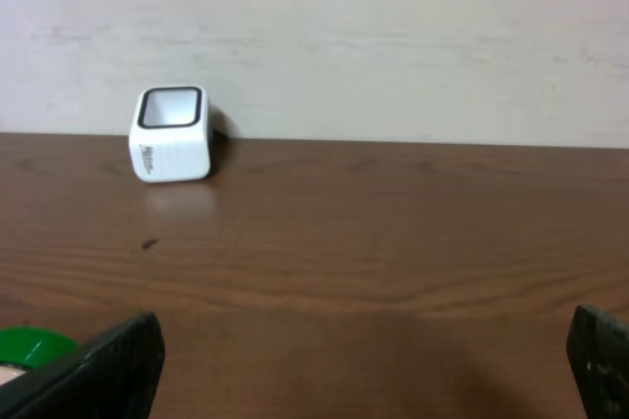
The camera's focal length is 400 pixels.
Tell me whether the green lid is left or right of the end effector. left
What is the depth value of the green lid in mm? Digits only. 209
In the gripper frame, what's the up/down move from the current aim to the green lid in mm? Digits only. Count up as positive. -87
